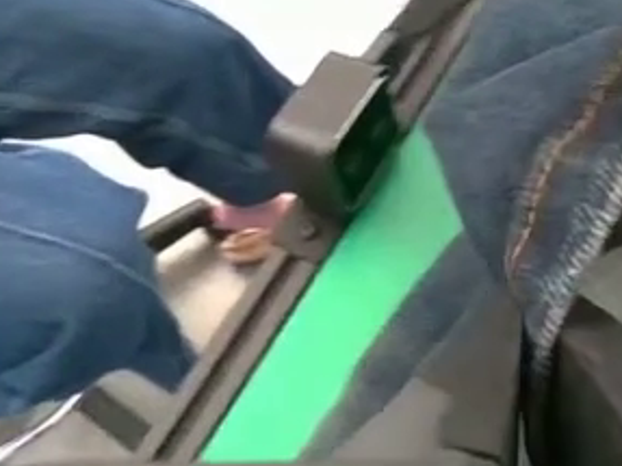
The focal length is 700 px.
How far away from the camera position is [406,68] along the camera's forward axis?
12.31 inches

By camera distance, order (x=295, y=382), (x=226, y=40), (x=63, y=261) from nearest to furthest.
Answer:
(x=295, y=382), (x=63, y=261), (x=226, y=40)

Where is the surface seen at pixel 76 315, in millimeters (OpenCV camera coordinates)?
(-158, 57, 530)

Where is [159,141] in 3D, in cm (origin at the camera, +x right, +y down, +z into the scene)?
(-15.1, -9.5, 76.7)

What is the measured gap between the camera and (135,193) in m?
0.598

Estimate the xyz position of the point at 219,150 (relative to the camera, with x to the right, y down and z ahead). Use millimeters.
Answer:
(-97, -93, 818)

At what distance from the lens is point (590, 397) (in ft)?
0.238

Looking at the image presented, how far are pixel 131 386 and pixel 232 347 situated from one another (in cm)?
88.9

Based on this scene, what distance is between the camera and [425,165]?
28.9 centimetres

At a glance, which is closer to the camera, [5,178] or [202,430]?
[202,430]

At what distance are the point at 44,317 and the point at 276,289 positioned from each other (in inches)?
11.68

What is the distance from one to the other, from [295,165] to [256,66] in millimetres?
560

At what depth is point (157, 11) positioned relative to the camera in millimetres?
691

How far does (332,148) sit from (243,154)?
608mm

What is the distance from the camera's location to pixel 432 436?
0.201 feet

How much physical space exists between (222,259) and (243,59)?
0.524 meters

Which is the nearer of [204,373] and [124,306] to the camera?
[204,373]

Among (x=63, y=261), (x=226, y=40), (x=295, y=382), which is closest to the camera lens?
(x=295, y=382)

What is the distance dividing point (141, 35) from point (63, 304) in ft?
0.923

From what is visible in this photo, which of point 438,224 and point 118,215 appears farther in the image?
point 118,215

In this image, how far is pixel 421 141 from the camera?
0.973ft

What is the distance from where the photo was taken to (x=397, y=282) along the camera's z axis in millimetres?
267

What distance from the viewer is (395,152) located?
29.5 cm
